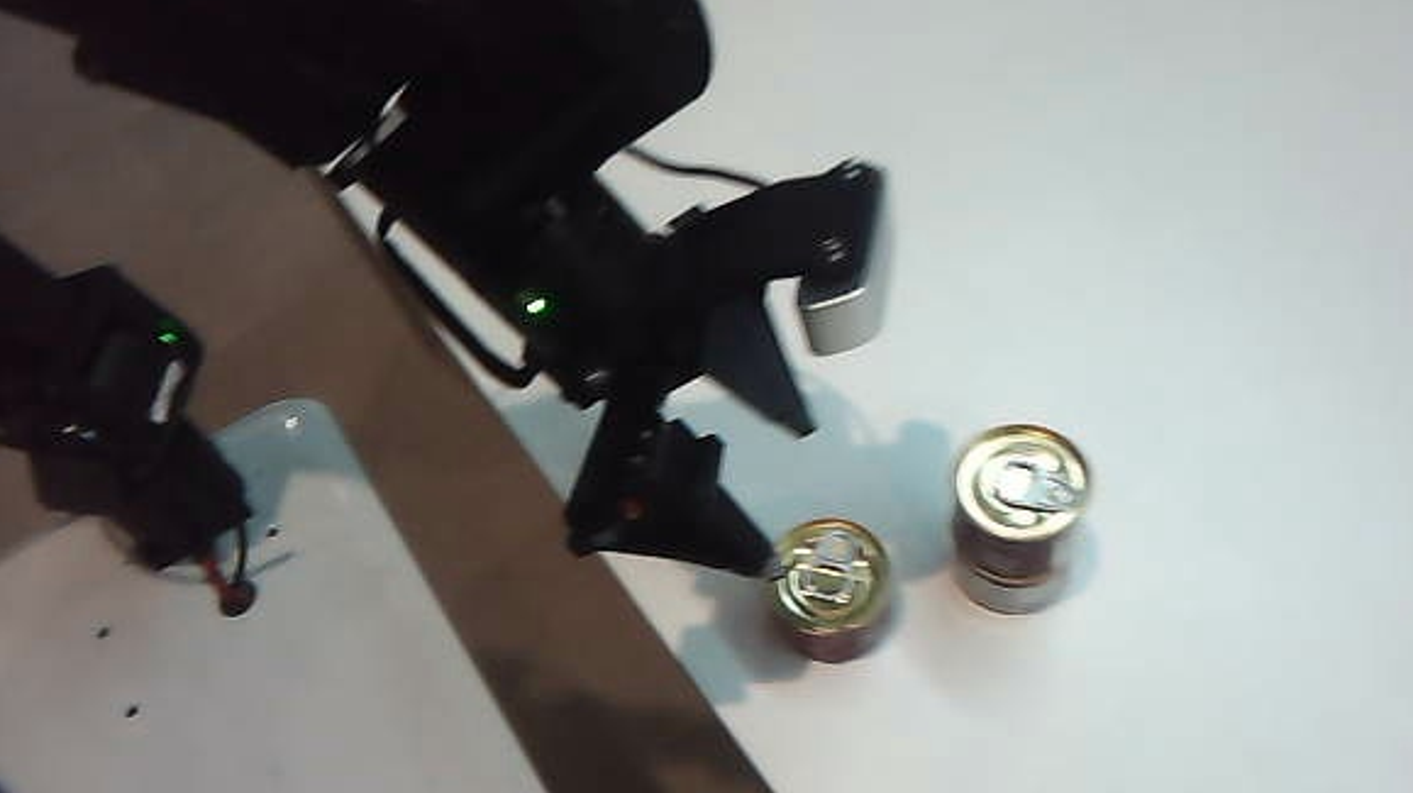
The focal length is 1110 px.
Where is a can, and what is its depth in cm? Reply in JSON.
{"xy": [828, 594], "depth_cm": 46.7}
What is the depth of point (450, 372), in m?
0.616
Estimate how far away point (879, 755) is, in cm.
46.9
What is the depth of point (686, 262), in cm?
38.5
